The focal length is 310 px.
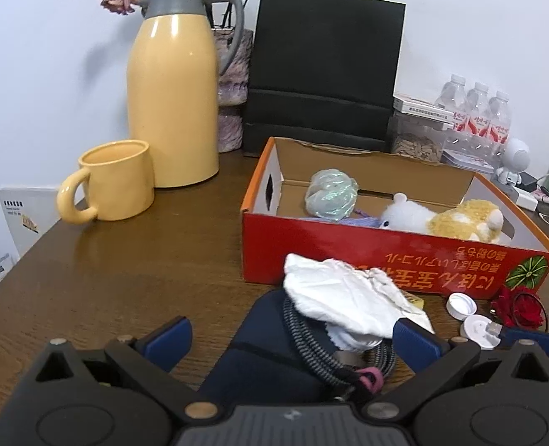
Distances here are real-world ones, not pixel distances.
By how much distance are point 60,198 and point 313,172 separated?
0.34 m

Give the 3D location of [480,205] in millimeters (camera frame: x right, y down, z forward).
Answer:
(206, -22, 260)

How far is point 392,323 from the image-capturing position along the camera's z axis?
18.3 cm

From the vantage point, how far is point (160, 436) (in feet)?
0.15

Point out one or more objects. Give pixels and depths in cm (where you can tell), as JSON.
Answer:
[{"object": "coiled cable", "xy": [325, 354]}, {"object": "caps", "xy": [461, 305], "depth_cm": 24.3}, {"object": "crumpled white cloth", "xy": [342, 295], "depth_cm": 19.0}, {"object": "shiny wrapped ball", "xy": [329, 195], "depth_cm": 35.5}, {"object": "table", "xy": [148, 270], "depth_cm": 27.6}, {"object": "plush", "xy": [439, 218], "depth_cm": 26.3}]

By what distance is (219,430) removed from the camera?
5.0 cm

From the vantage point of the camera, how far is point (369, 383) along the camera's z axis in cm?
15.0

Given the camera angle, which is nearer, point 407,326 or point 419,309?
point 407,326

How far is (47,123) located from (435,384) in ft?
3.22

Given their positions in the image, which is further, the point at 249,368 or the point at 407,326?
the point at 249,368

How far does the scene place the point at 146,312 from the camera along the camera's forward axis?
0.758ft

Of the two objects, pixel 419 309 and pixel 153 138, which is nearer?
pixel 419 309

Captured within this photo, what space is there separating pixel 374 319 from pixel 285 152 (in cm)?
30.4

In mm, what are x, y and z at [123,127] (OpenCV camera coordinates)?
(-371, -240, 671)

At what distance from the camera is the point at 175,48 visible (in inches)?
13.48

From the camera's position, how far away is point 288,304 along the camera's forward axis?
0.636ft

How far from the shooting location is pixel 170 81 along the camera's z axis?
35.8 cm

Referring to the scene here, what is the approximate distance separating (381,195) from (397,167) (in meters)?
0.05
